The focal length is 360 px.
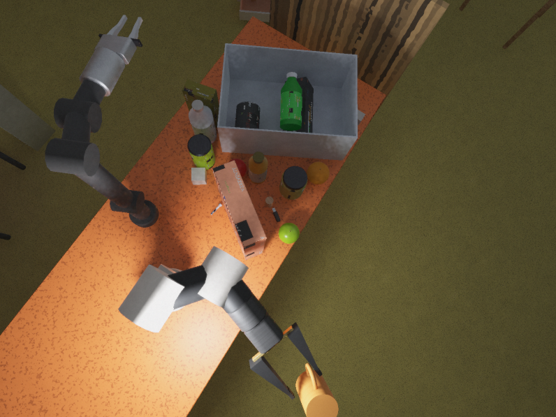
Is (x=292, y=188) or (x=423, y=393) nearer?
(x=292, y=188)

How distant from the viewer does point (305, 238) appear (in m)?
1.970

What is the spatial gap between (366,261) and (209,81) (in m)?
1.264

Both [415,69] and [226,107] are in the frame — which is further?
[415,69]

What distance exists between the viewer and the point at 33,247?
1.859 m

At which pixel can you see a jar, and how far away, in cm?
(293, 182), 100.6 cm

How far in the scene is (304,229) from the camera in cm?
198.1

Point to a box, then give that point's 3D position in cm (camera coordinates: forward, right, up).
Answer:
(239, 209), at (78.5, -8.3, -0.3)

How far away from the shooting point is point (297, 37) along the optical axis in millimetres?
1433

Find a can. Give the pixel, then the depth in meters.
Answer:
(201, 151), 0.997 meters

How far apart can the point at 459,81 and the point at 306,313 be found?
5.626 feet

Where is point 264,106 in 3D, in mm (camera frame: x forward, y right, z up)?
(1173, -44, 330)

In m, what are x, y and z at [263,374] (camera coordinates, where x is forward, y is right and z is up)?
(0.772, -0.031, -0.354)

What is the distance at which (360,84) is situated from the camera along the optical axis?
1220 millimetres

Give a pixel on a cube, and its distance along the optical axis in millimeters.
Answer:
[198,176], 1065 millimeters

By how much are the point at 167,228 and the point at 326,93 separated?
665 mm

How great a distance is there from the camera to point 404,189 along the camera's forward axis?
6.812 feet

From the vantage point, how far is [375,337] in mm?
1875

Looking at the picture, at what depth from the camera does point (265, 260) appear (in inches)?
41.77

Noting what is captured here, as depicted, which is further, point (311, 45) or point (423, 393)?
point (423, 393)

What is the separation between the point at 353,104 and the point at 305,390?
0.753 meters
